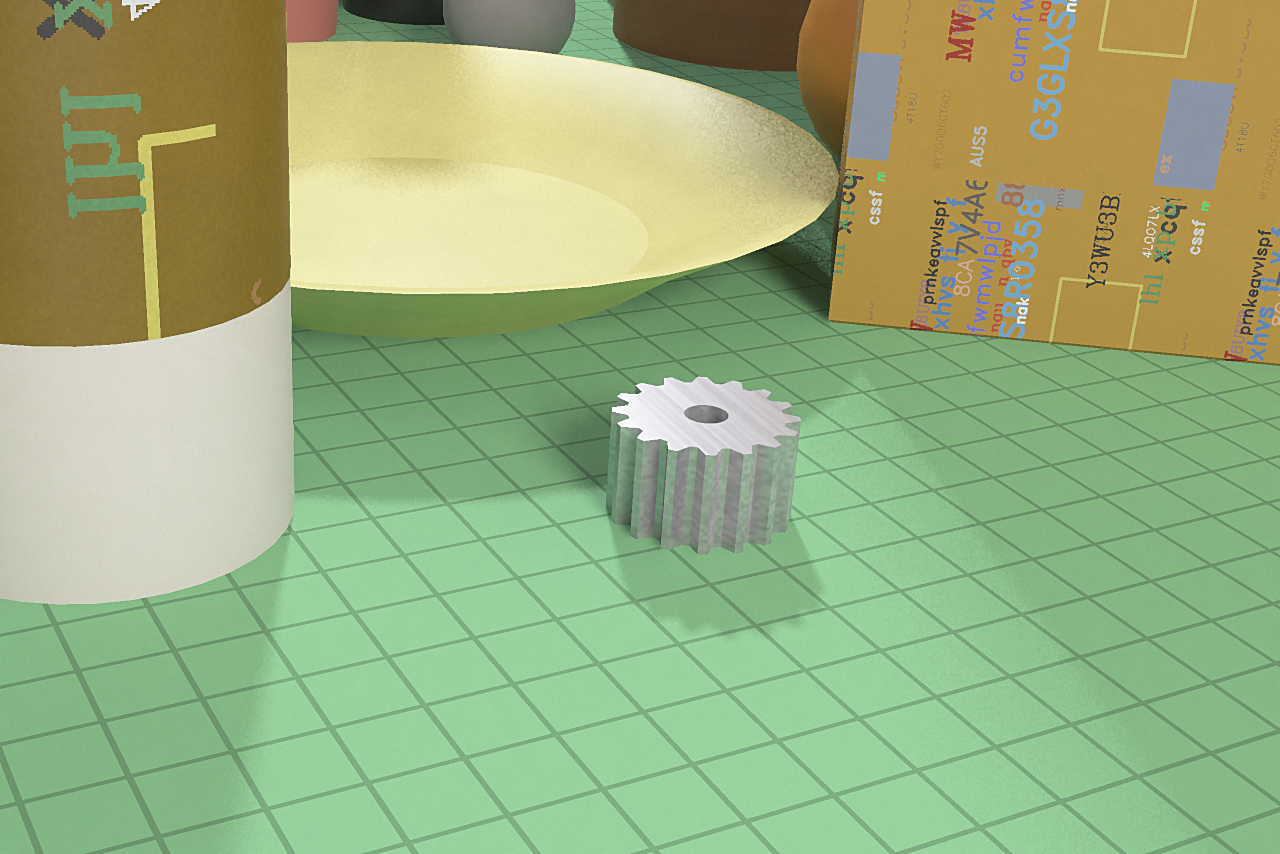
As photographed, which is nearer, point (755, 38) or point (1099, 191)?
point (1099, 191)

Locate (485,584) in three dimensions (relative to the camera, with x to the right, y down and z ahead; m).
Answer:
(-0.023, 0.024, 0.275)

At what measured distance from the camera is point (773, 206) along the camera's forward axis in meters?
0.395

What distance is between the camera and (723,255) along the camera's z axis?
346 mm

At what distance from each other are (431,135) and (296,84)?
37mm

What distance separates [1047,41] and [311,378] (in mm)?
155

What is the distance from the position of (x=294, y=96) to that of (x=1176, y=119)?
221 millimetres

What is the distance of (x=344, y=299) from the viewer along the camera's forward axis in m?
0.327

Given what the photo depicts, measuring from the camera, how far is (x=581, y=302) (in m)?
0.352

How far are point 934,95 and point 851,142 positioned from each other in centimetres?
1.9

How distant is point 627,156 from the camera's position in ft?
1.479

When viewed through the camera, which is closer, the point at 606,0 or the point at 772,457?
the point at 772,457

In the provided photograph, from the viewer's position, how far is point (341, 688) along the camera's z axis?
247mm

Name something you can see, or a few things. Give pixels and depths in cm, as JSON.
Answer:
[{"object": "plate", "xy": [520, 185], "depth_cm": 44.3}]

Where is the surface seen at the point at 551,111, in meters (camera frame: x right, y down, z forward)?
(-0.023, -0.081, 0.469)

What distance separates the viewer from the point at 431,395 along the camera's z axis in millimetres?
337

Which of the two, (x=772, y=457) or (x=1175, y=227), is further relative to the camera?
(x=1175, y=227)

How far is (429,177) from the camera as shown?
444 mm
